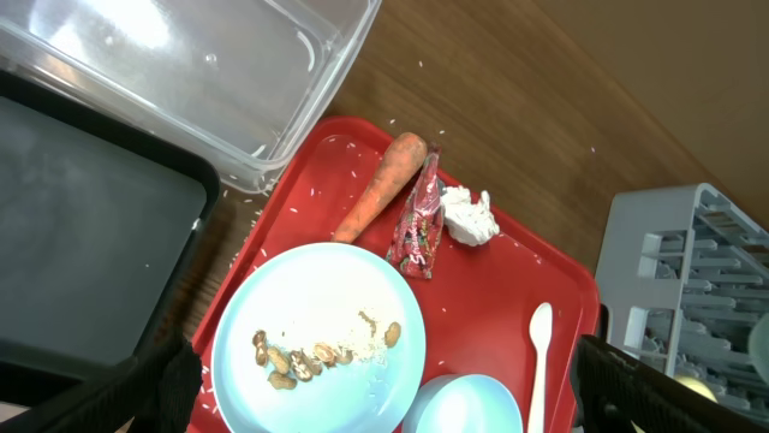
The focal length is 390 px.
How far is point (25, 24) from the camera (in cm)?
28.7
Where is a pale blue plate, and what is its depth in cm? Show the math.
Pixel: (356, 398)
Edges: (215, 337), (424, 337)
Size in pixels = 424 − 215 = 209 px
Actual size ≈ 18.3 cm
Distance = focal length × actual size / size in pixels = 390 × 18.3 / 209 = 34.1 cm
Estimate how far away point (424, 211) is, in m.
0.391
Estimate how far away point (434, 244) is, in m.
0.400
